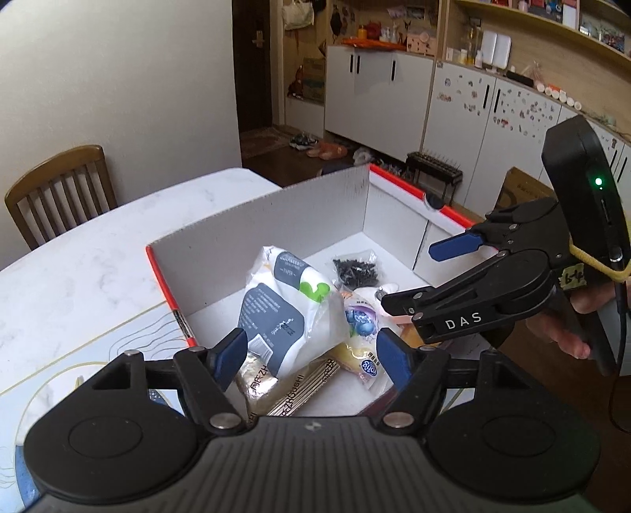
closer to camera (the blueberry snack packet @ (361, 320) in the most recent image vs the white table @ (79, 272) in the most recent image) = The blueberry snack packet.
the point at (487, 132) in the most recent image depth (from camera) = 138.7 cm.
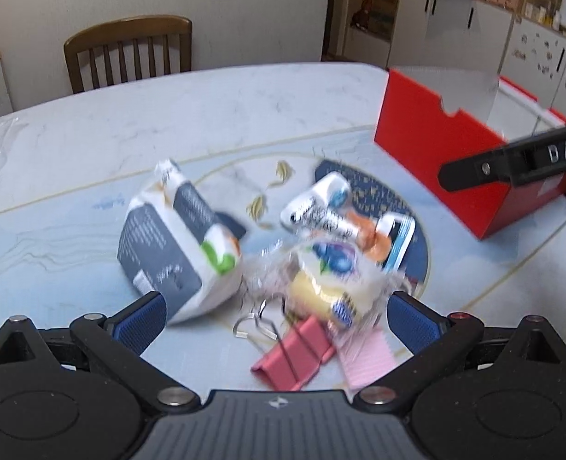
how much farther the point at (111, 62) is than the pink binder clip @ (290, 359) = 79.8 cm.
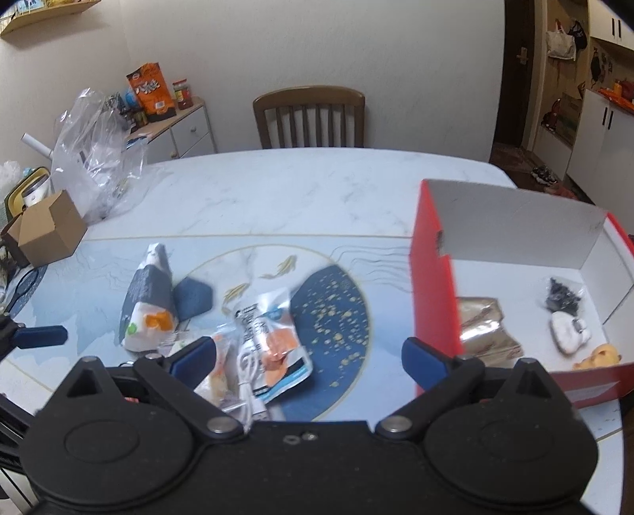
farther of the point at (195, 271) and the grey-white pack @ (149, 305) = The point at (195, 271).
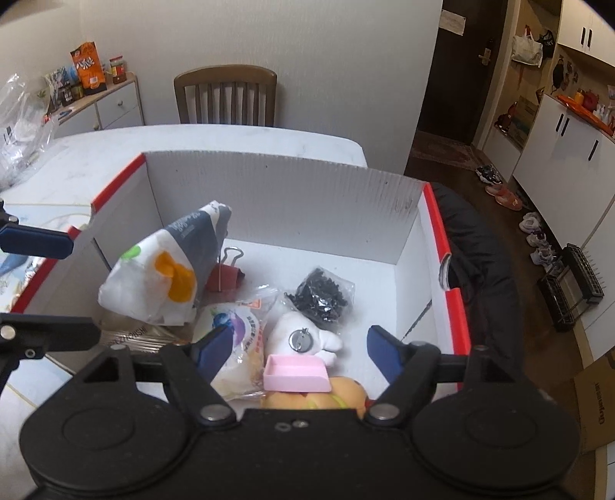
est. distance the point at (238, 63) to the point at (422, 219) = 112.9 cm.
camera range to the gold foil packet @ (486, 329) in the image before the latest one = 21.9 cm.
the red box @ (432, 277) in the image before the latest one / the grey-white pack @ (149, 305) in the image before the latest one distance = 26.1 cm.
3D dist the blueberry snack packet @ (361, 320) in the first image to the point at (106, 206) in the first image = 112.4 cm.
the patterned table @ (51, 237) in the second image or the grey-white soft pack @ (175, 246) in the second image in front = The grey-white soft pack.
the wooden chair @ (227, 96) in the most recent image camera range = 105.8 cm.
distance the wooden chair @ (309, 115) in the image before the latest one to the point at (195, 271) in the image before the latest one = 101.6 cm.
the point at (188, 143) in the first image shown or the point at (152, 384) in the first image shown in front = The point at (152, 384) in the first image shown.
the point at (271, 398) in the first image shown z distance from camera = 21.0 cm.
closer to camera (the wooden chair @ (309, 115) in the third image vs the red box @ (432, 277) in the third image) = The red box.
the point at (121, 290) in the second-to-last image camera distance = 35.7 cm.
